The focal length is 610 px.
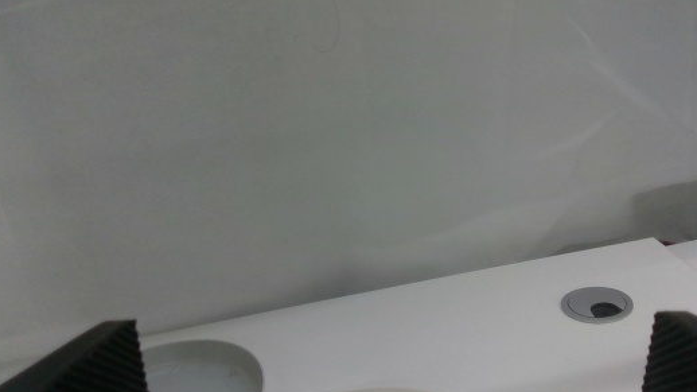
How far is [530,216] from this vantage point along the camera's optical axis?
2.104ft

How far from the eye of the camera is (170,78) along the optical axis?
1.799 feet

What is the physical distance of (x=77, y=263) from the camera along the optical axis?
584mm

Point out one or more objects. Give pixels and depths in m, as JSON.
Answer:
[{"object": "round grommet", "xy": [598, 306], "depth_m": 0.510}]

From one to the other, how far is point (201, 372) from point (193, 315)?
4.23 inches

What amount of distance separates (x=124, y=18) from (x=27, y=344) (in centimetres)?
32.6

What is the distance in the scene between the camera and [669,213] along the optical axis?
66.9cm

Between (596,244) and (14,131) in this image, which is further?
(596,244)

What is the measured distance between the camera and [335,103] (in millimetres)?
571

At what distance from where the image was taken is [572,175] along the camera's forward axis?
0.64 metres

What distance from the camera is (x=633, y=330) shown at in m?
0.47

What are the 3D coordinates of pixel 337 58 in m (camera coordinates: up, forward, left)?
(0.126, 0.558, 0.010)

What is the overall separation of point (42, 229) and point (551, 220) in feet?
1.66

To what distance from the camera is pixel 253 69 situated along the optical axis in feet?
1.81

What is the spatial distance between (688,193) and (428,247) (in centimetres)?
29.9

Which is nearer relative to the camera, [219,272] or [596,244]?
[219,272]

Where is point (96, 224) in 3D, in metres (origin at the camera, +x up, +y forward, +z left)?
(-0.026, 0.577, 0.235)

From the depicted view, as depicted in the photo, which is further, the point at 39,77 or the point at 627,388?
the point at 39,77
